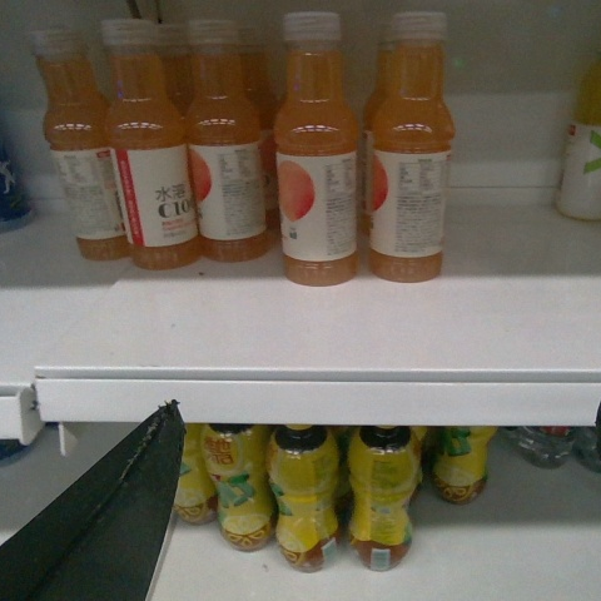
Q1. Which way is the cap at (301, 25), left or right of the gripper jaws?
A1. Left.

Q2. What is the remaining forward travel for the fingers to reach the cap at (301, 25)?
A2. 313 mm.

